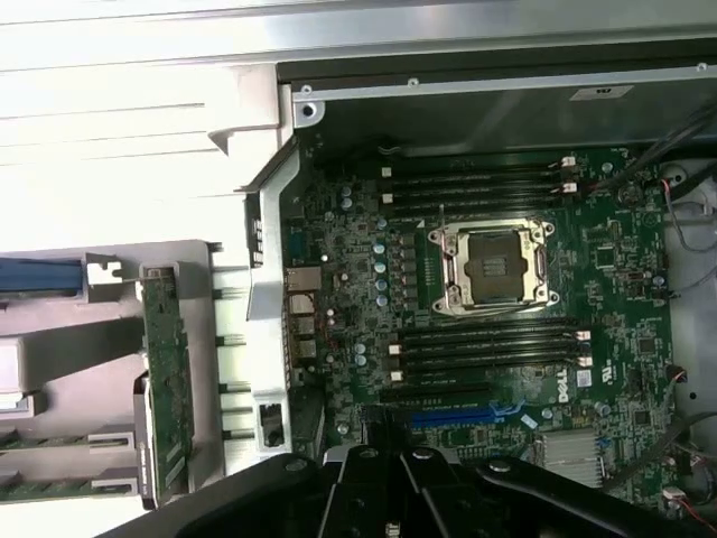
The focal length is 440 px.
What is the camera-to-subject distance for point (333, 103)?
0.210m

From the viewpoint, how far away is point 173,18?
1.221 ft

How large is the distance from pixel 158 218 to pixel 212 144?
77 millimetres

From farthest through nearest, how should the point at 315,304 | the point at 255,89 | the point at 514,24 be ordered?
the point at 514,24 > the point at 315,304 > the point at 255,89

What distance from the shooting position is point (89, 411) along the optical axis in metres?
0.360

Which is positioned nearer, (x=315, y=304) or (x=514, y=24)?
(x=315, y=304)

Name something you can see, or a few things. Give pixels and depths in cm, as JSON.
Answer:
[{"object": "processor socket", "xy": [494, 263], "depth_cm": 35.2}, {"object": "motherboard", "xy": [335, 224], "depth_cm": 35.4}]

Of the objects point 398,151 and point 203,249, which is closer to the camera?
point 398,151

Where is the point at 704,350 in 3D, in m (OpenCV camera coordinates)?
(0.287, 0.063, 0.361)

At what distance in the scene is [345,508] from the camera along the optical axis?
0.265 feet

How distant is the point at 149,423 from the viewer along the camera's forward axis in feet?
0.948

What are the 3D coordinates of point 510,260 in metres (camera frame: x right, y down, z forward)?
(0.122, -0.011, 0.352)

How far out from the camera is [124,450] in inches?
13.50

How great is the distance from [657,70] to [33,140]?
450 millimetres

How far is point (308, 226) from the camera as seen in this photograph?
0.354m

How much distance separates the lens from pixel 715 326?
36.1 cm

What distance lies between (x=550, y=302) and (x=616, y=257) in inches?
2.61
